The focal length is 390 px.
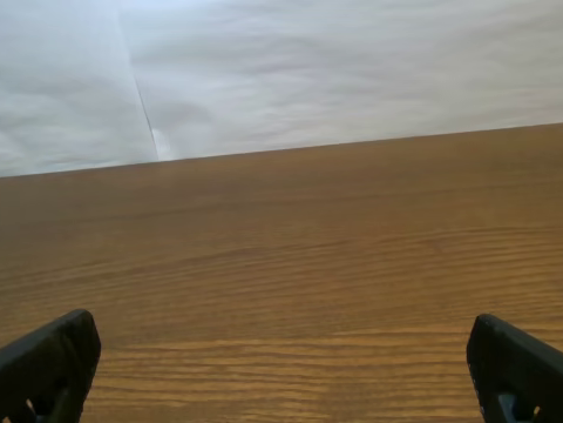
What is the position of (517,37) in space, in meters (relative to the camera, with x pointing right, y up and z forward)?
(0.338, 0.249, 0.548)

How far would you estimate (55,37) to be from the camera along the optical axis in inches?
22.15

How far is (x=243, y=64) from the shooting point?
57.8 centimetres

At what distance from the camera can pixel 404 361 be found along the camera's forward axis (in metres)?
0.281

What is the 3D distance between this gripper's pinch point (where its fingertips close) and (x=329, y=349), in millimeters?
215

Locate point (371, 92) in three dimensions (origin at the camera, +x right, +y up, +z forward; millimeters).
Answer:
(139, 184, 597)

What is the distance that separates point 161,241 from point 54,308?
0.128 metres

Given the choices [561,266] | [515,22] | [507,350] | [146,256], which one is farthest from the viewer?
[515,22]

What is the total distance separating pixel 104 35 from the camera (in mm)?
560

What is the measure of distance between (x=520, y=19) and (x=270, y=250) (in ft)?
1.575

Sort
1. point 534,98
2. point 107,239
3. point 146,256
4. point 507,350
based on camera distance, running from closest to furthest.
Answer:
1. point 507,350
2. point 146,256
3. point 107,239
4. point 534,98

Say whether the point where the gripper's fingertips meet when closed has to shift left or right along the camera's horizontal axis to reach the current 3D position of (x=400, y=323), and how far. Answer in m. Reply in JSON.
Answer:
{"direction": "right", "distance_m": 0.097}

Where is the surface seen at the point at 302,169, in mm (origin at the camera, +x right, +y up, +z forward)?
(30, 62, 572)

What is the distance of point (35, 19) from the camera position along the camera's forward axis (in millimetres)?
550

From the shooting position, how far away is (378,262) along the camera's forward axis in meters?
0.378

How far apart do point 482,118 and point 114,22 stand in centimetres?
57.9

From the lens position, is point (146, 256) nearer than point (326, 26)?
Yes

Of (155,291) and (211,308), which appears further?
(155,291)

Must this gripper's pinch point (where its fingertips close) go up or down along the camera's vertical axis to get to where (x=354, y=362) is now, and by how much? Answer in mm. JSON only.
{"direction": "down", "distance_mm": 81}

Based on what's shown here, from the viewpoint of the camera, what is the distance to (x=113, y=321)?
1.153 ft

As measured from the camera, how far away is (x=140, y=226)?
49.1 cm

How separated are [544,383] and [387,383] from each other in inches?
8.52

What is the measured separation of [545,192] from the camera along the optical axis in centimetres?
44.9

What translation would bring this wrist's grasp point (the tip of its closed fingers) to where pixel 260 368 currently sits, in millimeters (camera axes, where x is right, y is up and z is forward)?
(-16, -87, 190)

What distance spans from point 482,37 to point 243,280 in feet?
1.596

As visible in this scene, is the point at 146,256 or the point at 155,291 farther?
the point at 146,256

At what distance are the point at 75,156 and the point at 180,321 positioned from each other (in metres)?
0.464
